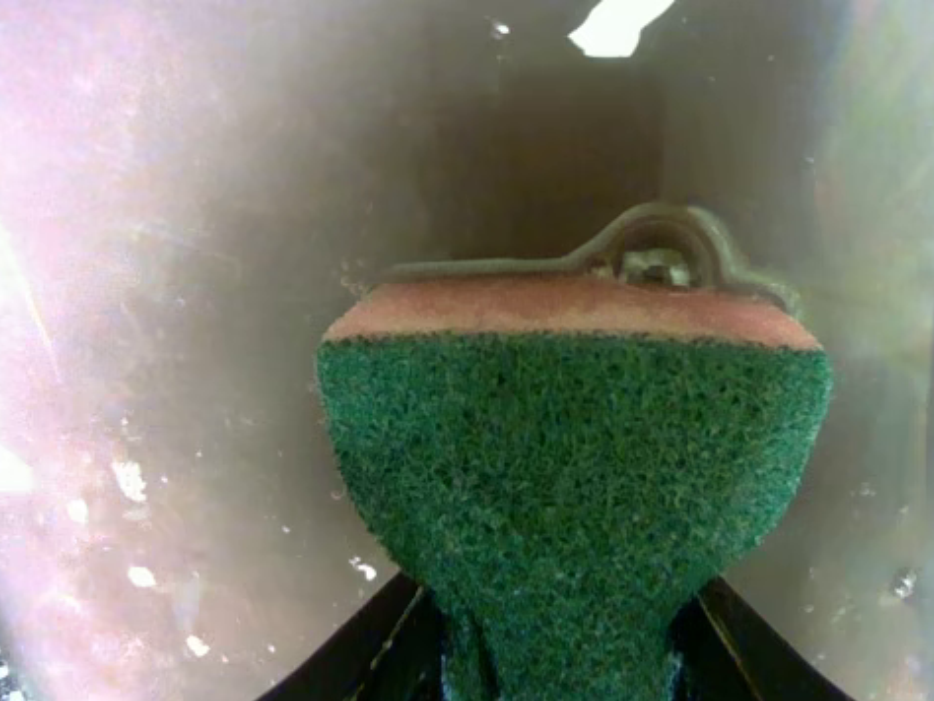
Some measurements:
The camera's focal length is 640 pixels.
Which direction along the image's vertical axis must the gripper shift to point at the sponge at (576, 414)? up
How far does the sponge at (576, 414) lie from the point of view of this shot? around 67 millimeters
